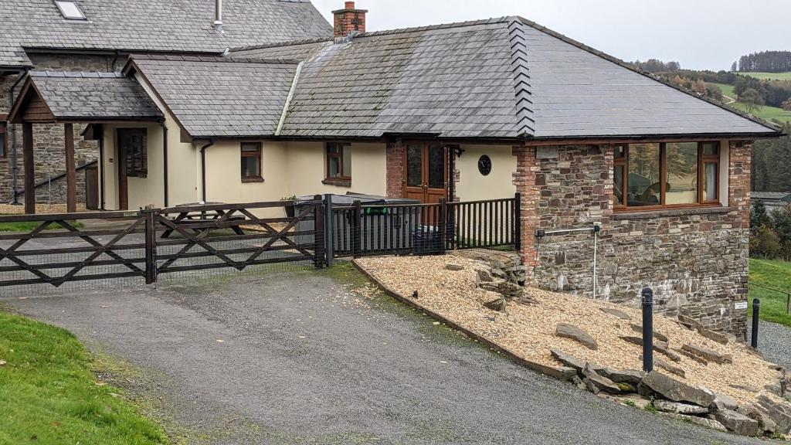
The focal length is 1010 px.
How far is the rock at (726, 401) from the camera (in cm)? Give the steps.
Edges: (714, 400), (739, 405)
Physical size ≈ 31.3 cm
Size in pixels = √((739 − 714)² + (405 − 400)²) = 25 px
Depth = focal length × physical size / size in pixels = 1010 × 31.3 / 25 = 1264.5 cm
